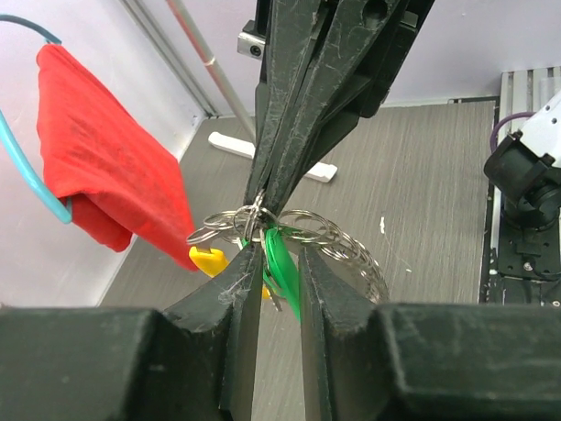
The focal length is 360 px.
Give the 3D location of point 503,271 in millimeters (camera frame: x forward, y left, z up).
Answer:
(476, -301, -82)

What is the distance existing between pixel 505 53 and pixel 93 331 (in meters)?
0.785

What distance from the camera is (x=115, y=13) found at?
2.508ft

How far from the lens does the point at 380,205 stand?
0.616m

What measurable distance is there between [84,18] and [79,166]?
49.7 centimetres

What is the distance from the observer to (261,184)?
0.425 ft

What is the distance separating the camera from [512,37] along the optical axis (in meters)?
0.601

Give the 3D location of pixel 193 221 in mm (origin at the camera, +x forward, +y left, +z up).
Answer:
(781, 188, -24)

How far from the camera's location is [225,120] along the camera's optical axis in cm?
94.2

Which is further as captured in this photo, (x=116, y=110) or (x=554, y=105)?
(x=116, y=110)

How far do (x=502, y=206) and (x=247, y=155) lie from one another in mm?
508

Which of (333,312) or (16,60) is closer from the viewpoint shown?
(333,312)

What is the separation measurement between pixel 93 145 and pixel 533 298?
1.917 ft

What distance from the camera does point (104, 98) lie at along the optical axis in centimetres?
56.9

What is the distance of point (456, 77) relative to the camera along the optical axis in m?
0.696

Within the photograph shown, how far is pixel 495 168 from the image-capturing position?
1.433 ft

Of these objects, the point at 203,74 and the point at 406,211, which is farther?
the point at 203,74
